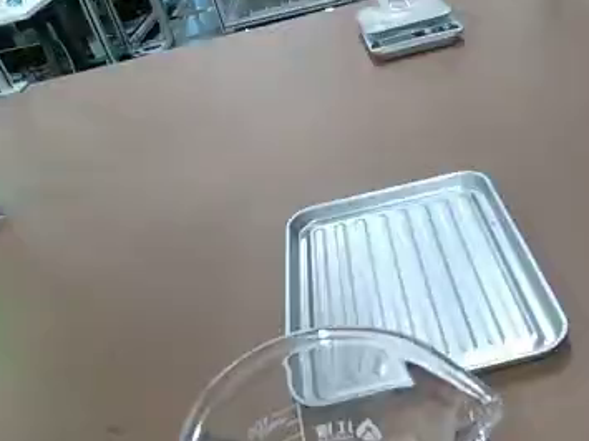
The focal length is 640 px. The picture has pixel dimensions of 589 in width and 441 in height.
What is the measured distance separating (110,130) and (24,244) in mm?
316

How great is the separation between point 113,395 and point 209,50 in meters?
0.91

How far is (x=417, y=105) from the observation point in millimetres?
815

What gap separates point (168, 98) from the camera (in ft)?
3.61

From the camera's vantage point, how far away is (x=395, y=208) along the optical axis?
611 millimetres

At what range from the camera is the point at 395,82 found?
35.45 inches

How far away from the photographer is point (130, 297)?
62.0cm

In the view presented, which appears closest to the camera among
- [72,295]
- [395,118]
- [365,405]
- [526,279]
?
[365,405]

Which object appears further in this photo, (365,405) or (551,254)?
(551,254)

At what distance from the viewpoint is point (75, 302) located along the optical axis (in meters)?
0.64

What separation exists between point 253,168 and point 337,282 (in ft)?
0.93

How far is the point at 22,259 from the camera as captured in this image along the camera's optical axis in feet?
2.44

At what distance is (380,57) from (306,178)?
0.36 meters

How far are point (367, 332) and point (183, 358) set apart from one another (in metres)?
0.39

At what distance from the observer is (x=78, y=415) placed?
0.50 m

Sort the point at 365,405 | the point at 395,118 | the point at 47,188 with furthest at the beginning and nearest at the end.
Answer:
the point at 47,188 > the point at 395,118 > the point at 365,405

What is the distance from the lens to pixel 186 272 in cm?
62.9

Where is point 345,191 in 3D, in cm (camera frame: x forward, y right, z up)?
(67.5, 5.5, 3.0)

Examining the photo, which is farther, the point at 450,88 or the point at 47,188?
the point at 47,188

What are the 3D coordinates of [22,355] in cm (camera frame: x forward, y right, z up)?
(59.0, -23.2, -11.8)

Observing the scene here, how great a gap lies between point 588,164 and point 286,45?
0.73 metres

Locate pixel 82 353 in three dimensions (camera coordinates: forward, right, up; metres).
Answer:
(0.566, -0.176, -0.113)

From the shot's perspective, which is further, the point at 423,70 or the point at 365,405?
the point at 423,70
